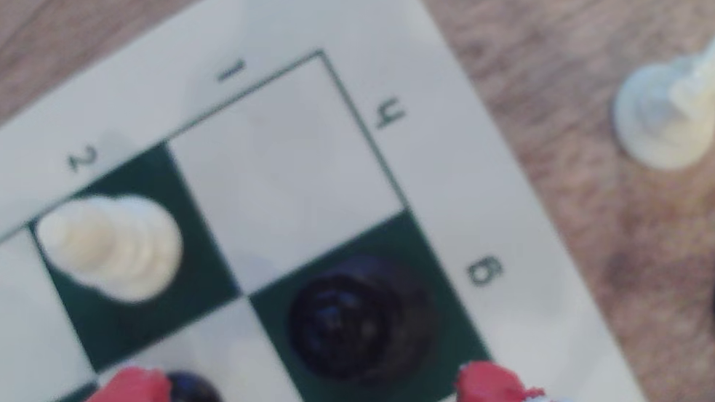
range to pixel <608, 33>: 18.4 centimetres
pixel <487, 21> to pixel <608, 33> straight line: 2.6 centimetres
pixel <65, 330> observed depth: 18.4 centimetres
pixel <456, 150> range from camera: 18.2 centimetres
